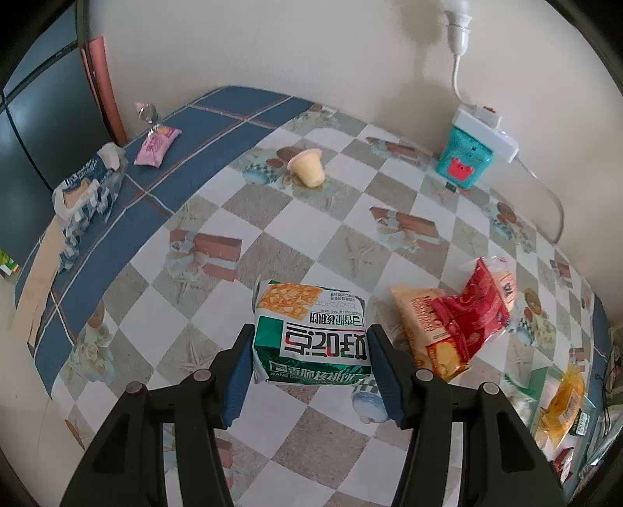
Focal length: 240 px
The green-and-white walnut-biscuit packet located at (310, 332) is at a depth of ten centimetres.
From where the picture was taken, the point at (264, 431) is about seventeen centimetres away.
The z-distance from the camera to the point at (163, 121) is thirty-seven centimetres.
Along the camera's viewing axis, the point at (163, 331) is nineteen centimetres out.
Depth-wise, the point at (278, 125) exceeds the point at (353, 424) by nineteen centimetres.
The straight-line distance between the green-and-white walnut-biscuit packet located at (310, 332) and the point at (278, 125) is thirty-eight centimetres.
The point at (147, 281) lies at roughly twenty-two centimetres from the camera.
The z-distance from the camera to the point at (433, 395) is six centimetres.
